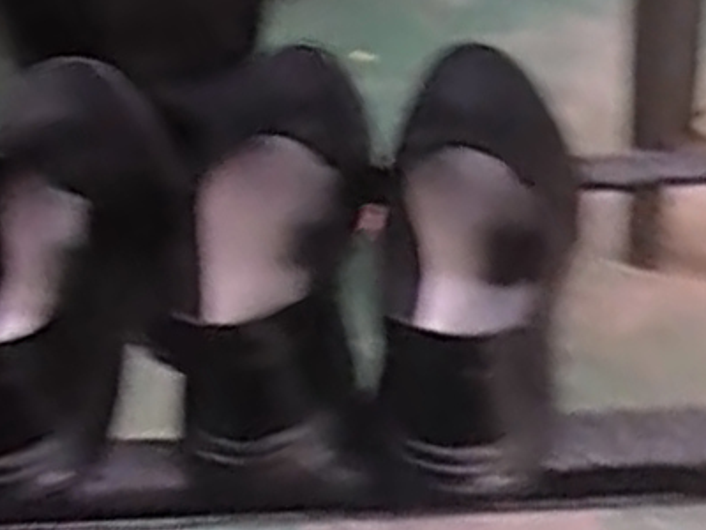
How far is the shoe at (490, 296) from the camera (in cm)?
61.5
